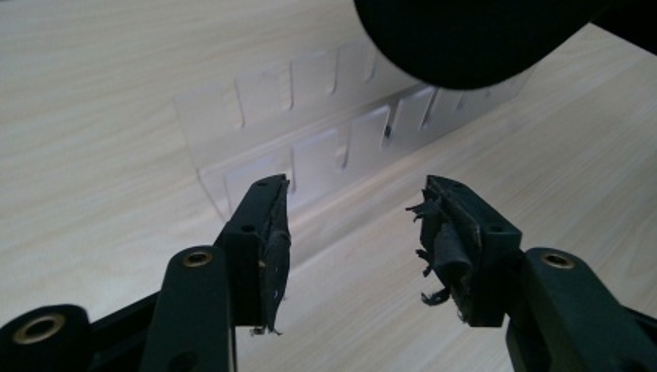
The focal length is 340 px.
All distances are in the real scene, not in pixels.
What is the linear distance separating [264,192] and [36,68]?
32.8cm

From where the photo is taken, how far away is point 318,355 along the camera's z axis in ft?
0.586

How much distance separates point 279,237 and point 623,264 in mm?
268

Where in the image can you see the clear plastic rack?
(310, 146)

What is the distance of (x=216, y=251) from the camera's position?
7.3 centimetres

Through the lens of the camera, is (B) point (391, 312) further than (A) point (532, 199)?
No

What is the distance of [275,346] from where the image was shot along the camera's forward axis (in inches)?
7.06

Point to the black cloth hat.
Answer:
(465, 39)

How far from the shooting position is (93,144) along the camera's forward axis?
249 mm

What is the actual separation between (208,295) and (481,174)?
26.0cm

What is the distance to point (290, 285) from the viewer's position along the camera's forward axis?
0.657 ft

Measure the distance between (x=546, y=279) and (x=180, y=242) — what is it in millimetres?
199

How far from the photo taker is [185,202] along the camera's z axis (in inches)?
8.96

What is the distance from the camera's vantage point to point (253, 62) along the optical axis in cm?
33.3

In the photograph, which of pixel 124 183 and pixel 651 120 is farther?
pixel 651 120

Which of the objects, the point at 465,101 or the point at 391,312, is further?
the point at 465,101

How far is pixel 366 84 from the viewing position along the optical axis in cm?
27.8

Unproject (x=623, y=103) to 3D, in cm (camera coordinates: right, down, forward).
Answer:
(32.3, -9.0, 36.2)

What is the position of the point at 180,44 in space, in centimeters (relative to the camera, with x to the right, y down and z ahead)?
(-14.9, -14.4, 34.0)
